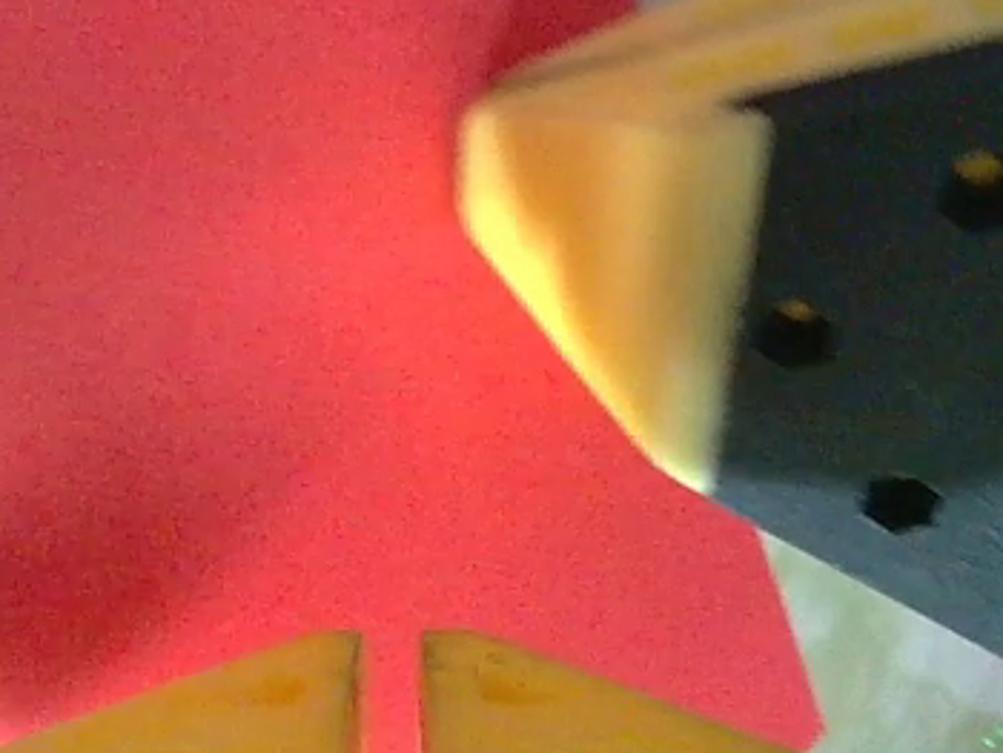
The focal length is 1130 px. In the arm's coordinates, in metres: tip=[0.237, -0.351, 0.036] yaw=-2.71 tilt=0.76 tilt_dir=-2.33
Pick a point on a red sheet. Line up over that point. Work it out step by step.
Red sheet: at (121, 93)
Going straight down, the gripper lands at: (239, 517)
Error right in the image ≈ -0.012 m
Error up in the image ≈ 0.043 m
Image right, in the arm's axes = (cos(yaw), sin(yaw)) = (cos(-2.71), sin(-2.71)) = (-0.908, -0.418)
Image up, in the arm's axes = (-sin(yaw), cos(yaw)) = (0.418, -0.908)
Move = error right · image right + error up · image up = -0.012 · (-0.908, -0.418) + 0.043 · (0.418, -0.908) = (0.029, -0.034) m
Goal = tip + move = (0.237, -0.351) + (0.029, -0.034) = (0.266, -0.385) m
Distance to move = √(0.029² + (-0.034)²) = 0.045 m
Lined up already (within 0.02 m)? 0.045 ≥ 0.02, so no
